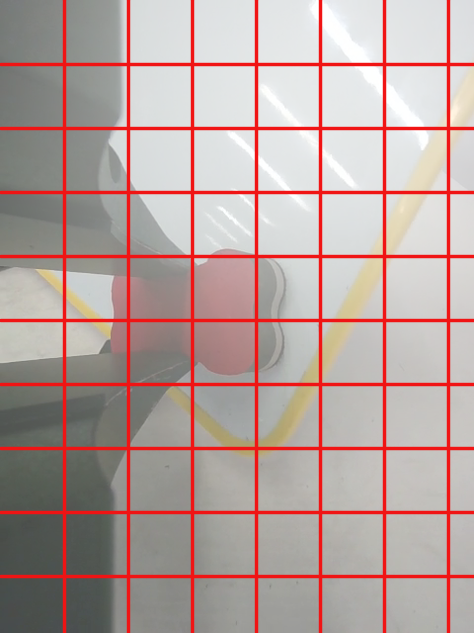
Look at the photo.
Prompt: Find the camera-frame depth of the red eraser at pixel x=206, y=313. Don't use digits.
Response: Twelve centimetres.

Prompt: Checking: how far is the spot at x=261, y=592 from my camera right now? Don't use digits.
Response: Twelve centimetres.

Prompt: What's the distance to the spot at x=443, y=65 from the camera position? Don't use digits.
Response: Ten centimetres.

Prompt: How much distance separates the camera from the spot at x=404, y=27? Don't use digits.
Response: Eleven centimetres.

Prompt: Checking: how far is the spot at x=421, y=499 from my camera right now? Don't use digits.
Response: Fifteen centimetres.

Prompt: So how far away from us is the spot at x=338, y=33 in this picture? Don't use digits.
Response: Twelve centimetres.

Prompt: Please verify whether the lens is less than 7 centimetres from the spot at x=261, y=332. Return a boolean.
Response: False

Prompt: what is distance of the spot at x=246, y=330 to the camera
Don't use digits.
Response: Eleven centimetres.

